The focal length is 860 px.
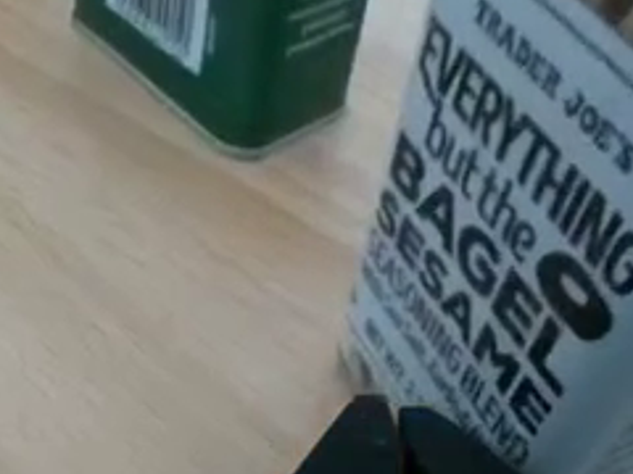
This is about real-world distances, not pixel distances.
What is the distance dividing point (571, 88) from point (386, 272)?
0.042 meters

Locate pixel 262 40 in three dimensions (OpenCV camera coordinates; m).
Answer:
(-0.009, -0.033, 0.146)

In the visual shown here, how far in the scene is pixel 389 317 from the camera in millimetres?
112

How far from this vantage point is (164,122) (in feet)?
0.548

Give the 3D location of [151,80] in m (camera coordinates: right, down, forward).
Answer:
(-0.033, -0.031, 0.172)

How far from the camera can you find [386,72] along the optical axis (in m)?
0.189

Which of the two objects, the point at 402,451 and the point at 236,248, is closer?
the point at 402,451

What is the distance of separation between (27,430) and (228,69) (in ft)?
0.236

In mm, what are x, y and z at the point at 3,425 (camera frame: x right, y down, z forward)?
(-44, 26, 118)

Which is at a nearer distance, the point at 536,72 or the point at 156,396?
the point at 536,72

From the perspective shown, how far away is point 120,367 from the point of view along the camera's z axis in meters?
0.127

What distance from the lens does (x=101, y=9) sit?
0.173 m

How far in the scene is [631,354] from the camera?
0.254 ft

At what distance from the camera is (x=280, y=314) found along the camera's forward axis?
0.138 m

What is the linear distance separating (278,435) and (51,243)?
51mm

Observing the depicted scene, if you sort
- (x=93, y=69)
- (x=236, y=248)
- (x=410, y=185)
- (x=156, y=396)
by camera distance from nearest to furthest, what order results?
(x=410, y=185)
(x=156, y=396)
(x=236, y=248)
(x=93, y=69)

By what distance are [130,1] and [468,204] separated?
101 mm

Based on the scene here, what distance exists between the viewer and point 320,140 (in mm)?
170

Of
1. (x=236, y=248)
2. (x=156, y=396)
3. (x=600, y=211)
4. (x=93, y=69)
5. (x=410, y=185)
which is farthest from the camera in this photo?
(x=93, y=69)

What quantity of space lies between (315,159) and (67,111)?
0.159ft

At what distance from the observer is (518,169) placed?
0.268 ft

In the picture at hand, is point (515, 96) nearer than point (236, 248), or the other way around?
point (515, 96)

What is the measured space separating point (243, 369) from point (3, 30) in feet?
0.321
